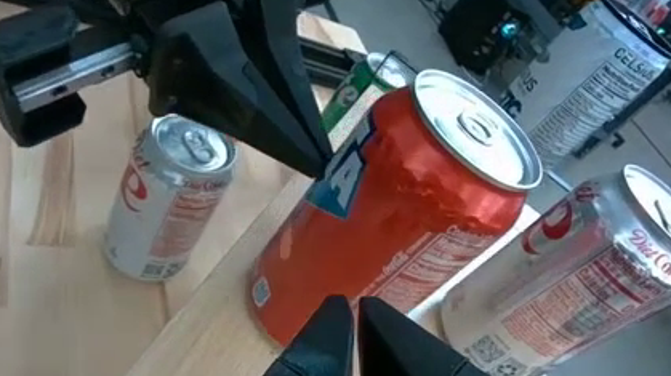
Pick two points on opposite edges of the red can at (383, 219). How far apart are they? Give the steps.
Actual size ≈ 5.8 cm
Edges: (325, 172), (451, 276)
Size in the image = √((451 - 325)² + (276 - 172)²) = 163 px
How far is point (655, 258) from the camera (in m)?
0.209
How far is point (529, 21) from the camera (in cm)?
329.9
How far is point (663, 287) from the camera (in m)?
0.213
